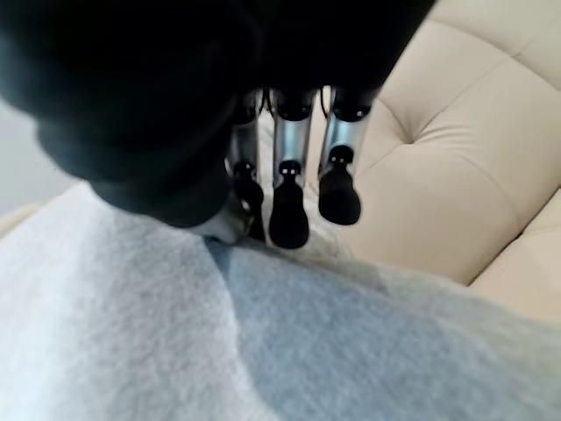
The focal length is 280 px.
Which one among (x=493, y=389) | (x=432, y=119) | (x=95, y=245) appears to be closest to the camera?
(x=493, y=389)

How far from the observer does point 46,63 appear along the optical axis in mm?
39

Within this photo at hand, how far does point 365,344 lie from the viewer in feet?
0.272

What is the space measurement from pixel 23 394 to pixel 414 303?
125 mm

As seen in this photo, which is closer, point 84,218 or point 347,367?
point 347,367

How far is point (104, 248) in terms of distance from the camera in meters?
0.106

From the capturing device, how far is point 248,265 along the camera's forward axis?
10.4 centimetres

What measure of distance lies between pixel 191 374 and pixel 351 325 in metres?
0.051

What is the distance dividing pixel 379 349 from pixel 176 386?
0.060 meters

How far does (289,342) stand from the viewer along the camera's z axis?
0.085 m

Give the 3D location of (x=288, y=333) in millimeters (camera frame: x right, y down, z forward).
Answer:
(7, 34, 87)

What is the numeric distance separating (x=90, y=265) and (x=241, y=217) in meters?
0.058

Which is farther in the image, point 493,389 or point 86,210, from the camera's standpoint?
point 86,210

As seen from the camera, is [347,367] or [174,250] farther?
[174,250]

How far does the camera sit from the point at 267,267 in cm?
10.3

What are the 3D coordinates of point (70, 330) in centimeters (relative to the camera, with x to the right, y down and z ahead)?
(-6.1, 3.3, 8.7)

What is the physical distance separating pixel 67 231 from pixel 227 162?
73mm

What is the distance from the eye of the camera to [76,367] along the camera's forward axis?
80 mm

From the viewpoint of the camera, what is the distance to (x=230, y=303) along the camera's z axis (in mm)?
97

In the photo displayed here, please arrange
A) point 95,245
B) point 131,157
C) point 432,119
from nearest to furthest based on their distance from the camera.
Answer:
point 131,157
point 95,245
point 432,119

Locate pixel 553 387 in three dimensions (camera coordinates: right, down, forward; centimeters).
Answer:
(8.0, 4.5, 7.5)

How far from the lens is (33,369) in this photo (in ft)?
0.273

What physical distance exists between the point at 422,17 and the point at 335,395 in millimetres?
96
